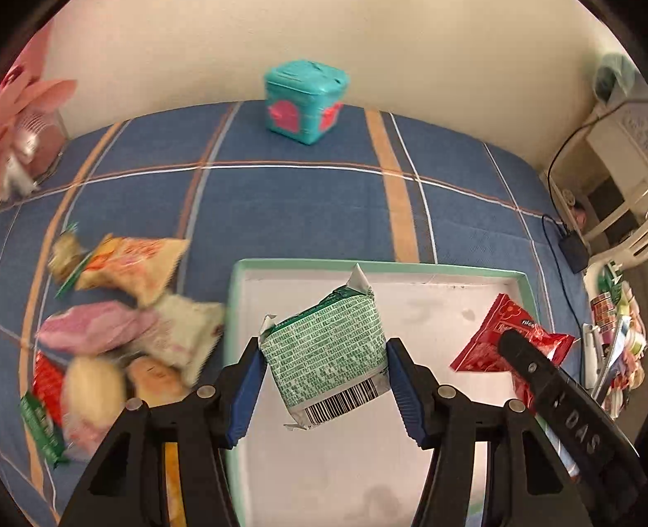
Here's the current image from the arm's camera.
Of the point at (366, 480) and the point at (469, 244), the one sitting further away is the point at (469, 244).
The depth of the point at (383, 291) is 21.1 cm.
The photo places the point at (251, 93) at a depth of 34.0 cm.
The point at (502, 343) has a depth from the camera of 12.9 cm.
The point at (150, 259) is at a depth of 16.1 cm.
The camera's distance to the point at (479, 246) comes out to 25.4 cm.
